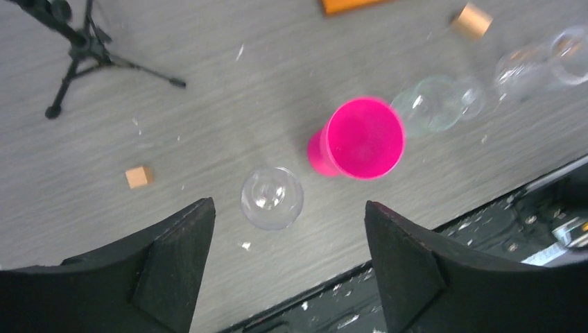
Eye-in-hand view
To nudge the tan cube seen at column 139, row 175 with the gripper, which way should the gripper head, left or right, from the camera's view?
left
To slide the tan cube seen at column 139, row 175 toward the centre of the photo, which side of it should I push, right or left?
left
